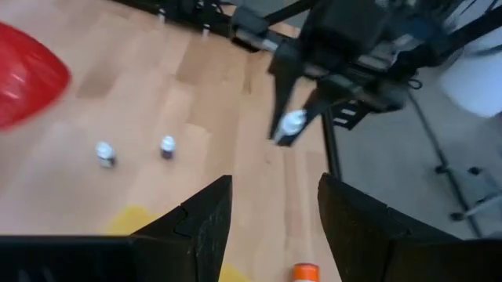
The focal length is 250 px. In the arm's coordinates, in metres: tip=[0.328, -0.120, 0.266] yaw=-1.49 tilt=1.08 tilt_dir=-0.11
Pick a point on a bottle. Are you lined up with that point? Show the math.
Bottle: at (107, 157)
Spot straight below the gripper: below the picture
Offset right in the picture ≈ -0.141 m
Offset up in the picture ≈ 0.152 m
Picture right, in the arm's axes = (cos(yaw), sin(yaw)) = (cos(-1.49), sin(-1.49)) = (0.081, -0.997)
Picture up, in the arm's axes = (-sin(yaw), cos(yaw)) = (0.997, 0.081)
Move = offset right × picture right + offset up × picture up = -0.141 × (0.081, -0.997) + 0.152 × (0.997, 0.081) = (0.140, 0.153) m
Target = tip + move = (0.328, -0.120) + (0.140, 0.153) = (0.468, 0.033) m
Distance to move = √(0.140² + 0.153²) = 0.207 m
Lined up (within 0.02 m)? 0.207 ≥ 0.02, so no
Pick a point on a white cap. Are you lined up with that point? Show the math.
White cap: at (168, 146)
Spot straight below the gripper: below the picture
Offset right in the picture ≈ -0.066 m
Offset up in the picture ≈ 0.185 m
Picture right, in the arm's axes = (cos(yaw), sin(yaw)) = (cos(-1.49), sin(-1.49)) = (0.081, -0.997)
Picture up, in the arm's axes = (-sin(yaw), cos(yaw)) = (0.997, 0.081)
Move = offset right × picture right + offset up × picture up = -0.066 × (0.081, -0.997) + 0.185 × (0.997, 0.081) = (0.179, 0.081) m
Target = tip + move = (0.328, -0.120) + (0.179, 0.081) = (0.507, -0.039) m
Distance to move = √(0.179² + 0.081²) = 0.196 m
Lined up (within 0.02 m)? 0.196 ≥ 0.02, so no
